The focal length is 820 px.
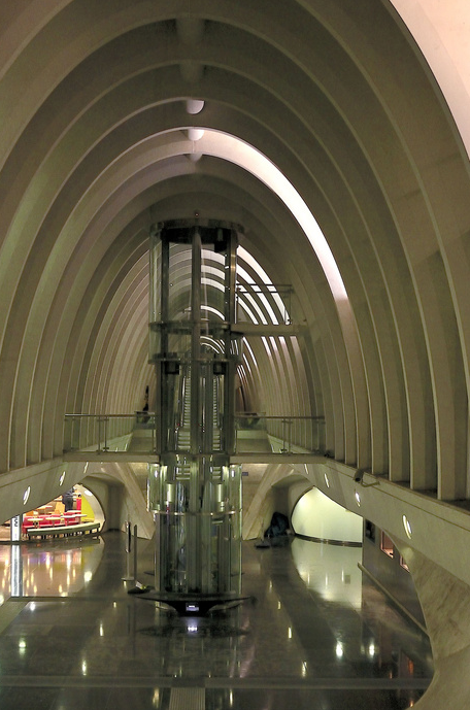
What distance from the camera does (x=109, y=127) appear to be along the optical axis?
50.6ft

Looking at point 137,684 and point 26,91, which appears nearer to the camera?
point 26,91

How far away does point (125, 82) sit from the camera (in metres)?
16.3

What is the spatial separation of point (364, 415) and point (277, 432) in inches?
268

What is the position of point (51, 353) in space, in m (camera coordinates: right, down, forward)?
(-4.17, -0.02, 18.40)

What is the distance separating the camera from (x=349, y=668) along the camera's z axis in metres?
15.6

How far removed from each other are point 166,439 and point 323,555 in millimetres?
10297

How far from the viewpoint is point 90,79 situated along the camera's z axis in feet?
45.6

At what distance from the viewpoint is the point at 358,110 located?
11507 millimetres

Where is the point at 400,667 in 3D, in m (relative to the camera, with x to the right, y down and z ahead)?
(3.23, 6.08, 15.62)

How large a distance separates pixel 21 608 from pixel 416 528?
1143cm

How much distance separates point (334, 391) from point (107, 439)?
275 inches

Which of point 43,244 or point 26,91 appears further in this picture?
point 43,244

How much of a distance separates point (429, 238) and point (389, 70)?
7.81ft

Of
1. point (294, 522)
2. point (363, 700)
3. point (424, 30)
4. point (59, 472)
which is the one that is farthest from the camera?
point (294, 522)

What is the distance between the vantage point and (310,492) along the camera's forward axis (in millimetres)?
33458

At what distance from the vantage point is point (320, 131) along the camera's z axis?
13.3 metres

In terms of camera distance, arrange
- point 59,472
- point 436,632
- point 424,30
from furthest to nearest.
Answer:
point 59,472
point 436,632
point 424,30

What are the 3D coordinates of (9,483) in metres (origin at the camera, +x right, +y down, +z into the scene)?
(-4.32, 2.47, 15.41)

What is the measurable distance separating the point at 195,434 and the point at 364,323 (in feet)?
23.3

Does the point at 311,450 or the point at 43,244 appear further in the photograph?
the point at 311,450

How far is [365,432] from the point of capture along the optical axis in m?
16.9

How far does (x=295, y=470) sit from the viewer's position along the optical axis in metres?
28.2
